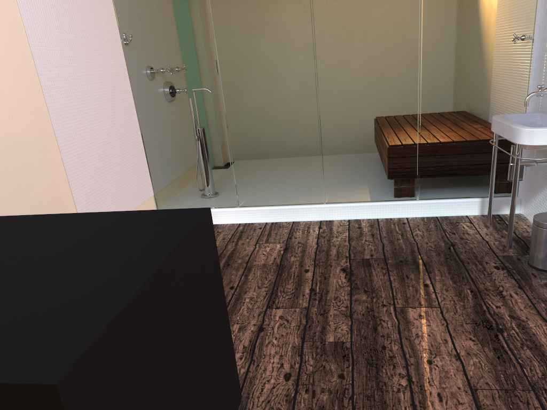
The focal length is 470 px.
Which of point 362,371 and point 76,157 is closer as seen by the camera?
point 362,371

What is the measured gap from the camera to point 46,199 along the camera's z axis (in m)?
2.45

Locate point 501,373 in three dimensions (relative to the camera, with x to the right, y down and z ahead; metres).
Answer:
(0.87, 0.57, 1.81)

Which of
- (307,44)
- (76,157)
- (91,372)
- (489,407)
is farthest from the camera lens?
(307,44)

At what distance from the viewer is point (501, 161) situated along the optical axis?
331 centimetres

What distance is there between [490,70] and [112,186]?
2601mm

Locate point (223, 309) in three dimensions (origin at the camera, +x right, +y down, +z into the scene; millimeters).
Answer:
(-170, 288, 1593)

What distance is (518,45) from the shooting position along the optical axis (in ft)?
9.96

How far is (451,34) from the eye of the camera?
307 cm

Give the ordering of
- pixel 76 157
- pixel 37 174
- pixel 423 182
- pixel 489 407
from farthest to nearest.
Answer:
pixel 423 182 > pixel 76 157 > pixel 37 174 > pixel 489 407

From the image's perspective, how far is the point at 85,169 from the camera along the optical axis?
2.82 meters

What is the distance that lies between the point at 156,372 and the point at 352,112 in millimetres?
2660

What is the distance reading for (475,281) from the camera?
2510 mm

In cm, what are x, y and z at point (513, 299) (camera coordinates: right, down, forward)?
(117, 37, 230)

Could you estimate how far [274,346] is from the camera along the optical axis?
6.93ft

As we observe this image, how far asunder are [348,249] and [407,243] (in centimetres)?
39

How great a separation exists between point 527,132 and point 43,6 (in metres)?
2.62

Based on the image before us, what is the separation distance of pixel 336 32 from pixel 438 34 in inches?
26.1

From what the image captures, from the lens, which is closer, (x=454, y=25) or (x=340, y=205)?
(x=454, y=25)

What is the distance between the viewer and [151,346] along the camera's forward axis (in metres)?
1.03

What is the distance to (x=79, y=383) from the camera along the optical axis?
761 millimetres

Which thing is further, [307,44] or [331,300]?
[307,44]

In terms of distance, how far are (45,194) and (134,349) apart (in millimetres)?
1789
